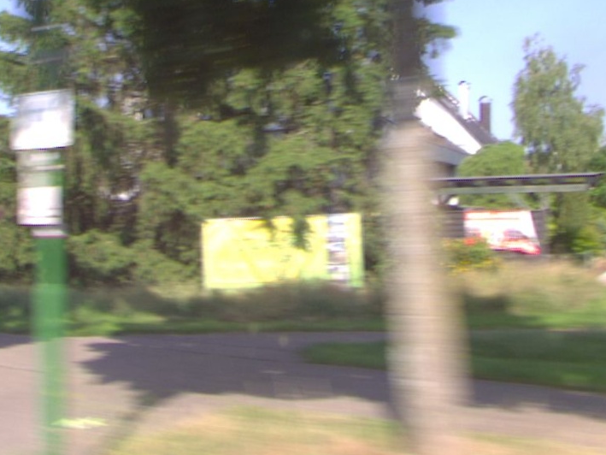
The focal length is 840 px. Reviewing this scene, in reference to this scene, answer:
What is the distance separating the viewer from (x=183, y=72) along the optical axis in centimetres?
628

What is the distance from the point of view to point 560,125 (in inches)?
1812

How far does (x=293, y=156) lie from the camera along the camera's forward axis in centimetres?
1847

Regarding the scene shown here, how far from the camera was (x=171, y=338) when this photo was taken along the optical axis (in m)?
11.2

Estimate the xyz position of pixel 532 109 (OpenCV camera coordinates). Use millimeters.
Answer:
(11850, -5939, 45389)

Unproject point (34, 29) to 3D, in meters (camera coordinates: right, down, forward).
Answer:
(-1.50, -1.06, 4.59)

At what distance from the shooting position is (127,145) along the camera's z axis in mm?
20057

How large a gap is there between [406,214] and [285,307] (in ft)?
33.0

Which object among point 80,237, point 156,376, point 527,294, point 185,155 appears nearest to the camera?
point 156,376

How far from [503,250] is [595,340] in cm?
1058

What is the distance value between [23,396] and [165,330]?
527 cm

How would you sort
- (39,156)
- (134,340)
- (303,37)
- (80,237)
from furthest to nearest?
(80,237) > (134,340) > (303,37) > (39,156)

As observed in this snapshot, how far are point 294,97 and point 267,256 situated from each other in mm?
3899

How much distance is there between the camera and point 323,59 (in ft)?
21.2

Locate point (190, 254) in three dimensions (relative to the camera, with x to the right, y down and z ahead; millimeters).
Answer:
(-2583, 579, 18944)

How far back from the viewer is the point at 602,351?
9.03 m

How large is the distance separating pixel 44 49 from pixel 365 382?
14.4 feet

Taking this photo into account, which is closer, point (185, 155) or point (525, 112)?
point (185, 155)

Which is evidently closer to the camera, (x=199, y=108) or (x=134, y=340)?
(x=199, y=108)

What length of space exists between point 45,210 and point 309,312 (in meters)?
10.1

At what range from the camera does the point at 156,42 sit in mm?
5764

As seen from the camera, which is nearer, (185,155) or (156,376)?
(156,376)

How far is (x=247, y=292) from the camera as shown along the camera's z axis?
637 inches
